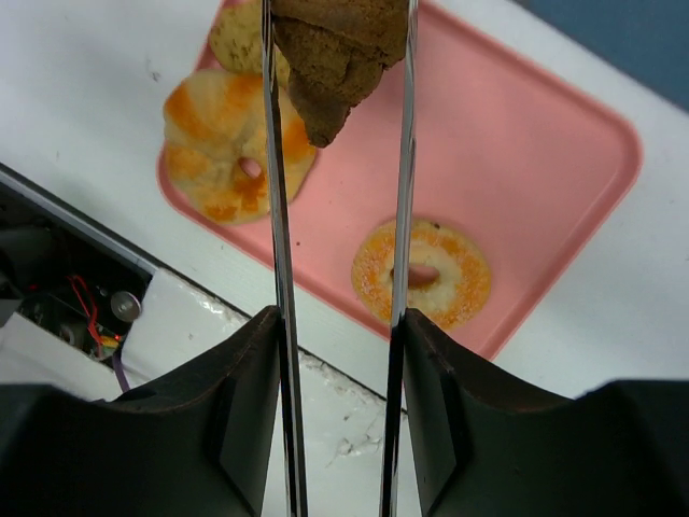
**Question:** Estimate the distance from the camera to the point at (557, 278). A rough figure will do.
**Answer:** 31 centimetres from the camera.

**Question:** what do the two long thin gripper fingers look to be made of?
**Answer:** shiny metal

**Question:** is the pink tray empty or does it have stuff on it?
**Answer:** has stuff on it

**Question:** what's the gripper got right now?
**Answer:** a brown bread-like piece

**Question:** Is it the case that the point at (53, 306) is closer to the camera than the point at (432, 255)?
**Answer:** Nope.

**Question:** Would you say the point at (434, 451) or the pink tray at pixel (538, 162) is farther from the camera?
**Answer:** Farther: the pink tray at pixel (538, 162)

